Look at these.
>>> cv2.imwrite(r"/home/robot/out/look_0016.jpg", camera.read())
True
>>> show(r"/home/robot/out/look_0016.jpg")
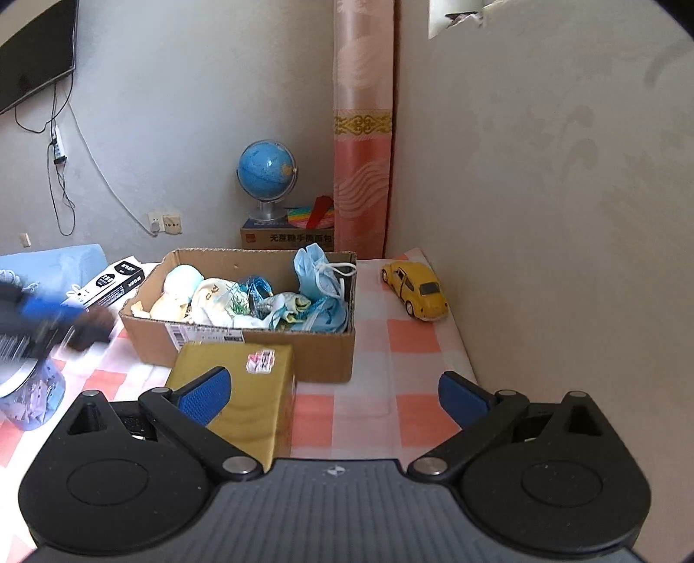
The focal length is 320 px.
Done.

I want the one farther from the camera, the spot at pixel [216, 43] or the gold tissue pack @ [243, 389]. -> The spot at pixel [216, 43], it's more distant.
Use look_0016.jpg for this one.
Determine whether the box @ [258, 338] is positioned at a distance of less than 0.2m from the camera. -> No.
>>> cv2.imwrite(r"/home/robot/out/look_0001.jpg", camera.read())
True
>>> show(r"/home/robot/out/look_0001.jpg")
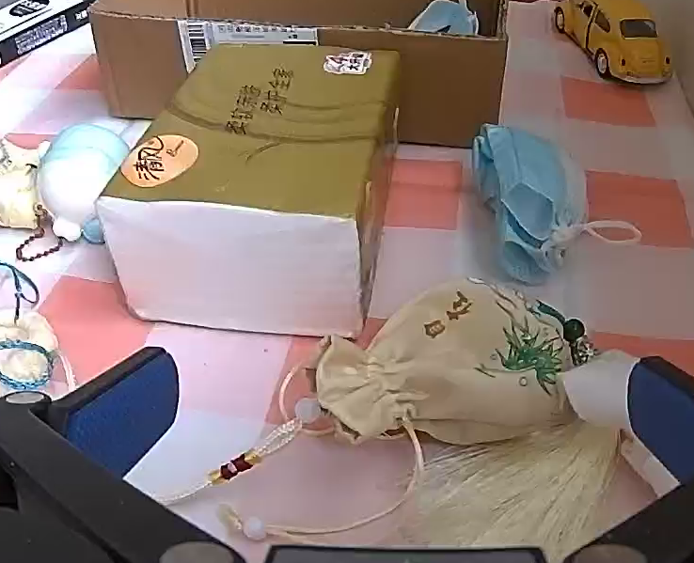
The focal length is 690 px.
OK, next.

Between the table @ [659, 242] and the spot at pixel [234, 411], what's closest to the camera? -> The closer one is the spot at pixel [234, 411].
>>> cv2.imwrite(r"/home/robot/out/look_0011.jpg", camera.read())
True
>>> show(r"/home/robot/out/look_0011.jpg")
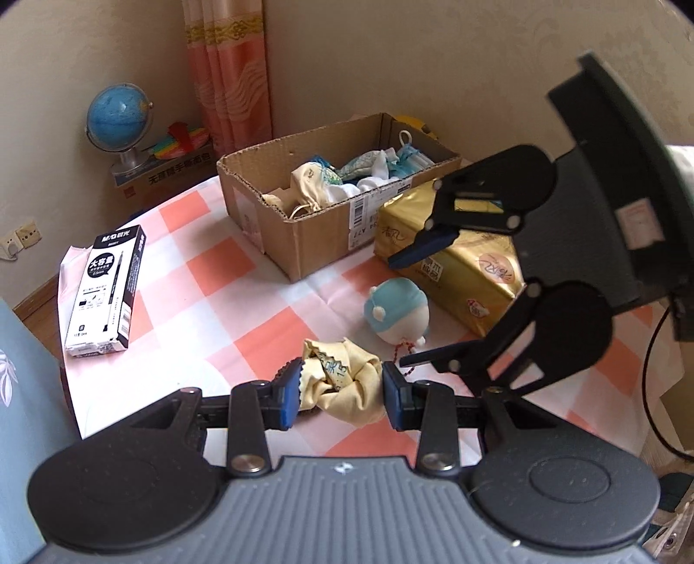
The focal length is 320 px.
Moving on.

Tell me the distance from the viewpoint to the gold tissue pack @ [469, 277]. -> It's about 0.224m away.
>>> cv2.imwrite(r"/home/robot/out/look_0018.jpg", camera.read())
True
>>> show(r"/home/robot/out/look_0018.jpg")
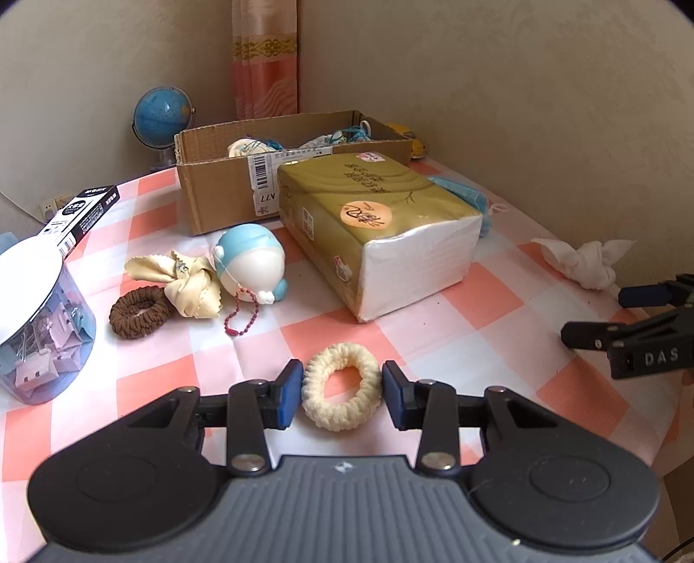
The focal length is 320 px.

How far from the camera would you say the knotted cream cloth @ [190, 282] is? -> It's about 0.184m away.
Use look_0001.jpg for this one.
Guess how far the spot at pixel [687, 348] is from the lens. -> Approximately 0.247m.
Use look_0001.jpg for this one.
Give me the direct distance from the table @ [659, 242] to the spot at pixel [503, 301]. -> Straight line: 0.112m.
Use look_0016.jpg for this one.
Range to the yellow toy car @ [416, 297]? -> 0.367m, roughly.
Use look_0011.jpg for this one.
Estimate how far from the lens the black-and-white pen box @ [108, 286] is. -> Roughly 0.252m.
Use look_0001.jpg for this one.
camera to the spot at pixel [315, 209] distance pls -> I'd estimate 0.226m.
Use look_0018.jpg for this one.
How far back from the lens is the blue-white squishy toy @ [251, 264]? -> About 0.185m from the camera.
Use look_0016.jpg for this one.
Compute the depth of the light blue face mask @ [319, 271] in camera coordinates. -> Its depth is about 0.303m.
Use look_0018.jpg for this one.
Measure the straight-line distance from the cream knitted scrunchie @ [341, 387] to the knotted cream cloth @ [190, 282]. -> They're about 0.111m apart.
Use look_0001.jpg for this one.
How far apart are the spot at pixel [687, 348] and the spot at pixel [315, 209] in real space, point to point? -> Somewhere around 0.151m.
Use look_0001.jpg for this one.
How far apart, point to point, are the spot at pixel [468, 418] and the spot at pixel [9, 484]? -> I'd say 0.145m.
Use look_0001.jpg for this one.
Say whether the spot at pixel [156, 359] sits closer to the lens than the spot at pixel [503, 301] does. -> Yes.
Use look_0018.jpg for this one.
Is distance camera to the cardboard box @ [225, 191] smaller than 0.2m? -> No.
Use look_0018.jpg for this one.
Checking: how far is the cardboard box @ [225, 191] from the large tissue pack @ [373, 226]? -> I'd say 0.146m.
